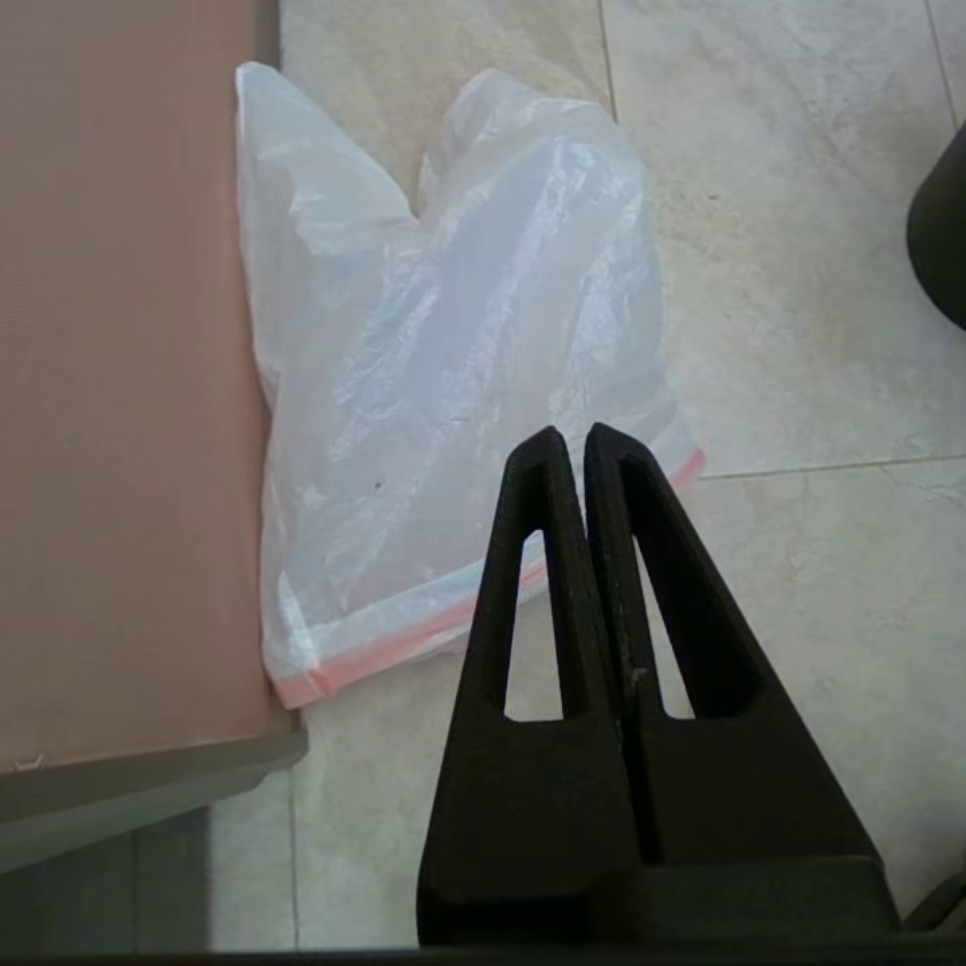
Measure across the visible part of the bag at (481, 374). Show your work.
Actual span ≈ 27.0 cm
Edge pixels: (263, 386), (659, 365)
Span in pixels = √((659 − 263)² + (386 − 365)²) = 397 px
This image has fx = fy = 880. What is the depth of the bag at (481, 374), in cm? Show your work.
Distance from the camera = focal length × actual span ÷ span in pixels = 880 × 27.0 ÷ 397 = 59.8 cm
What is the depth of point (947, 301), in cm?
72.1
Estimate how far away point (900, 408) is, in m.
0.721
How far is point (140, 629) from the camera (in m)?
0.403
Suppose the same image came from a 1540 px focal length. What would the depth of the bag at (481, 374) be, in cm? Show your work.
Distance from the camera = focal length × actual span ÷ span in pixels = 1540 × 27.0 ÷ 397 = 104.7 cm
